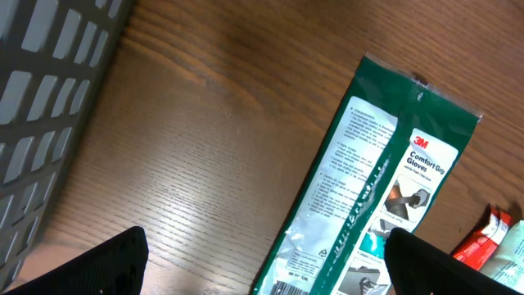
Query: Work out how far the green glove pack at column 397, row 138 is from the camera's viewpoint.
Result: 0.253 m
Query: What planar nudge makes the fingers point straight at the gray basket at column 59, row 33?
Result: left 0.104 m / up 0.066 m
Query: How big is the sideways gap from the hand to the green glove pack at column 397, row 138, and which way?
Result: right 0.128 m
